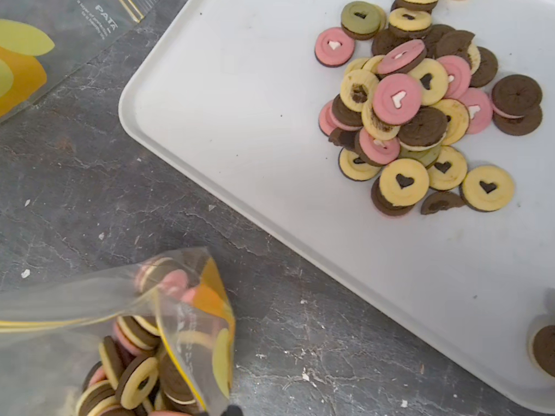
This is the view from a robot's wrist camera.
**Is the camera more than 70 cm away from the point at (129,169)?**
no

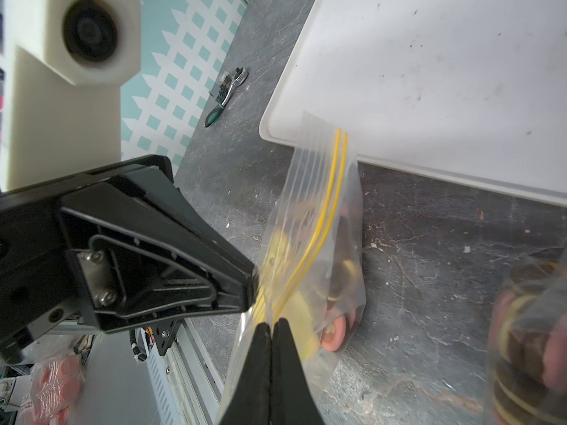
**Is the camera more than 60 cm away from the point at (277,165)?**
no

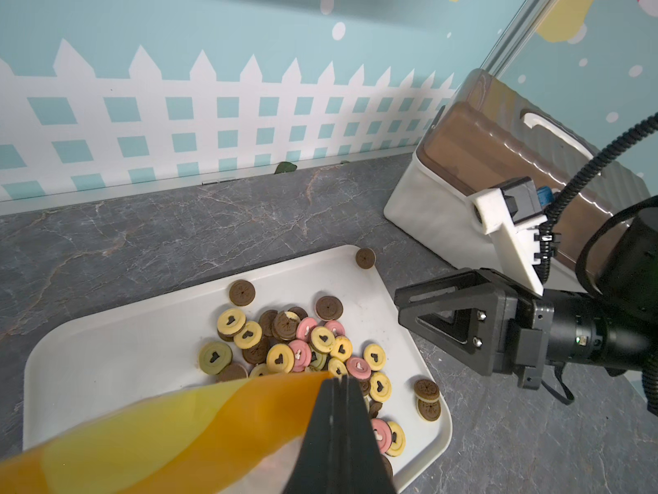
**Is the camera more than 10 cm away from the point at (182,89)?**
yes

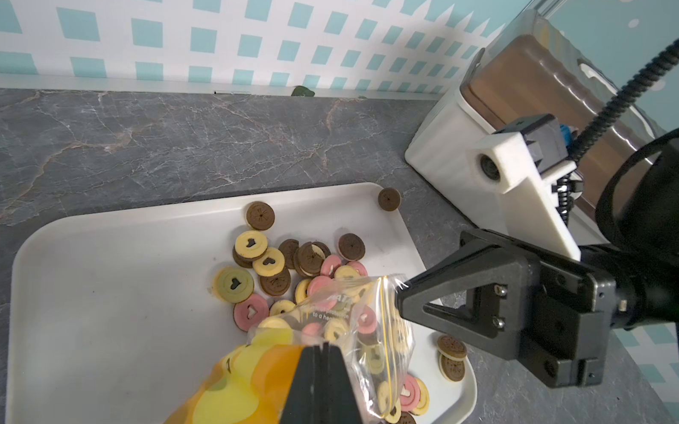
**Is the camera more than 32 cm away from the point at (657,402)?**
yes

